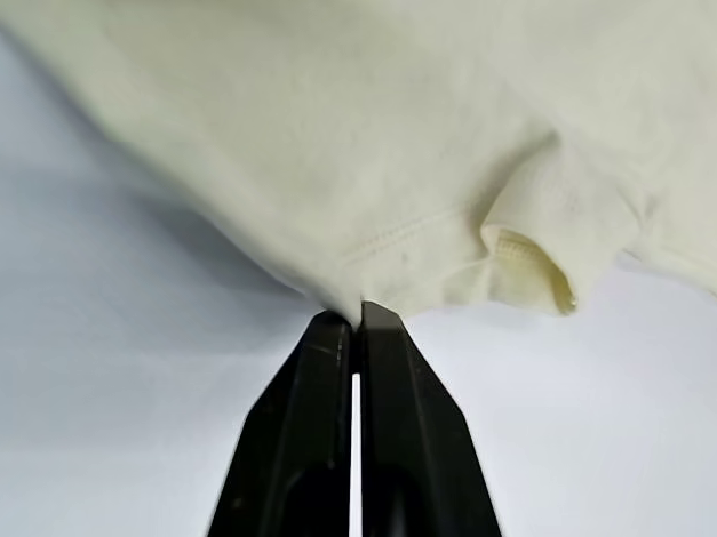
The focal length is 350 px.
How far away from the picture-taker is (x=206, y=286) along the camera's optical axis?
84 millimetres

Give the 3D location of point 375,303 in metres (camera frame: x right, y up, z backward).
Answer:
(0.005, -0.010, -0.098)

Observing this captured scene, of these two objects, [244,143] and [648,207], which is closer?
[244,143]

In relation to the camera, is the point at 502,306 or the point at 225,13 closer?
the point at 225,13

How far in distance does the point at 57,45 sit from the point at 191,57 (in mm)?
24

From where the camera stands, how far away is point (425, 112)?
10.4cm

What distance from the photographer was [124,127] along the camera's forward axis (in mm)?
74

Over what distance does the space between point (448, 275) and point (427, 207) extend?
0.077 feet

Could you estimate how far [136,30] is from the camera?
0.073m

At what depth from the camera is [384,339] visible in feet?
0.239

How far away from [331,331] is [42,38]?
81 millimetres

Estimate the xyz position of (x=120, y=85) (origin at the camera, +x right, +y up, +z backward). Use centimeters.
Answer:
(-4.9, 3.8, -7.4)

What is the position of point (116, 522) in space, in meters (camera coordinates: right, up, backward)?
(-0.058, -0.060, -0.078)

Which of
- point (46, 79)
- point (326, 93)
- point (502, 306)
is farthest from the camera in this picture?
point (502, 306)

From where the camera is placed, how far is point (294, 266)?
0.296 feet

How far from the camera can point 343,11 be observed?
8.4 cm

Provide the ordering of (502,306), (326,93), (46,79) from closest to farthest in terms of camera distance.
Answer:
(46,79) < (326,93) < (502,306)

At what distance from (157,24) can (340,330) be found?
0.243ft

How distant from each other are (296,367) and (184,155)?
0.173 ft

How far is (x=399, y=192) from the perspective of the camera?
0.104m

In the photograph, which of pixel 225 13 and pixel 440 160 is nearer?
pixel 225 13

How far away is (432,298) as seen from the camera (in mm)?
114
